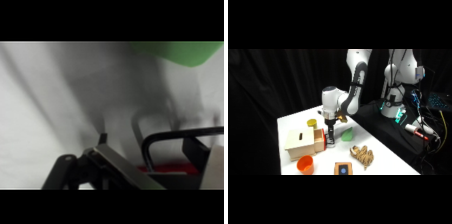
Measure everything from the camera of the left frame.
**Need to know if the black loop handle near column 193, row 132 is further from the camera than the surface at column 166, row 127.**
no

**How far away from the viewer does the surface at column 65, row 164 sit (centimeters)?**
about 9.3 cm

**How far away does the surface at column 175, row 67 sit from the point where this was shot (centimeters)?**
about 14.7 cm

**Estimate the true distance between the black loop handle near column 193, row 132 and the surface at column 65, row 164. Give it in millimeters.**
about 117 mm

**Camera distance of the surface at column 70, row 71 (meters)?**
about 0.149 m

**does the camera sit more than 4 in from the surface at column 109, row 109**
yes

